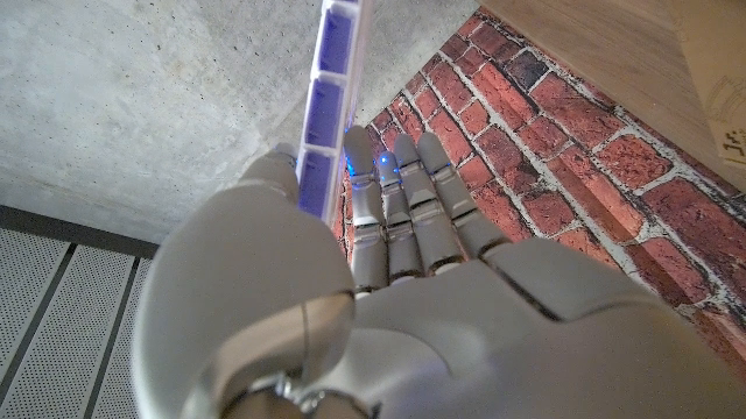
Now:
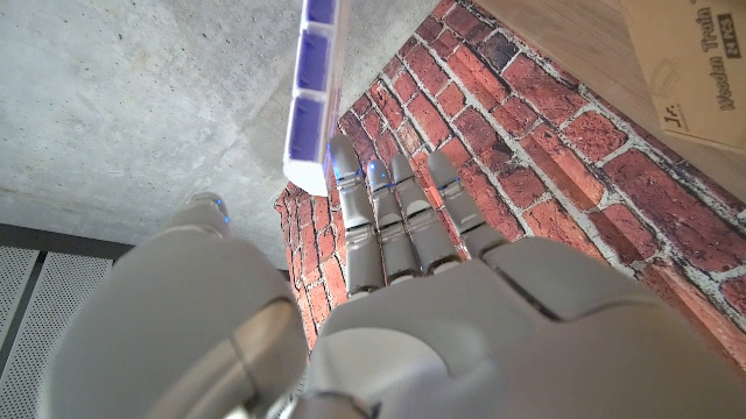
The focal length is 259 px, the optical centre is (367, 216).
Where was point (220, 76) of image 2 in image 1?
[247, 86]
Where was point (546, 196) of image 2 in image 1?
[575, 223]
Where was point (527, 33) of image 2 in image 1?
[558, 51]
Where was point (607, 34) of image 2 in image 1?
[651, 52]
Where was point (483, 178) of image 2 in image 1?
[505, 200]
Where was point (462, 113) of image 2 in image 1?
[485, 131]
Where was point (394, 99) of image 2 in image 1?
[415, 115]
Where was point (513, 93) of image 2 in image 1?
[541, 113]
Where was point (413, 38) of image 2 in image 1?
[437, 56]
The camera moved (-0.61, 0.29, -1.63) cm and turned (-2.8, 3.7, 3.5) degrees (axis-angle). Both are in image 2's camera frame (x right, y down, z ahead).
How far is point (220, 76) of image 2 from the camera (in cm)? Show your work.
Match in image 1: (247, 86)
Lens distortion: small, but non-square pixels can throw off triangulation
Depth ≈ 77.8 cm
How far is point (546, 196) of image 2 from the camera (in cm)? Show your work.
Match in image 1: (575, 223)
Lens distortion: small
Corrected for the turn = (575, 223) rotated by (2.8, -3.7, -3.5) degrees = (549, 199)
Disparity in x = 549 − 546 = 3 px, too small to triangulate
Depth ≈ 46.6 cm
